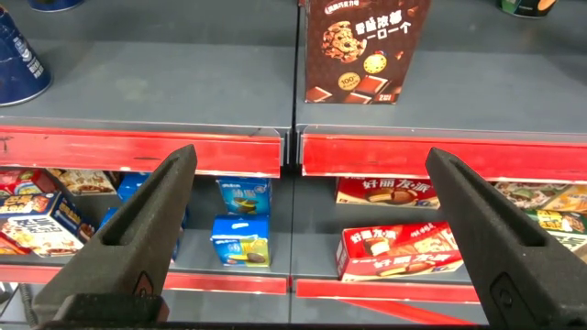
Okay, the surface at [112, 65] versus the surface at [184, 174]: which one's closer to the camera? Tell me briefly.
Looks like the surface at [184, 174].
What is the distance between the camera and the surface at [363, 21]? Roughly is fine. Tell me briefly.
Looks like 0.25m.
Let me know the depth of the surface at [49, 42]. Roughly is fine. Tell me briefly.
0.36m from the camera.
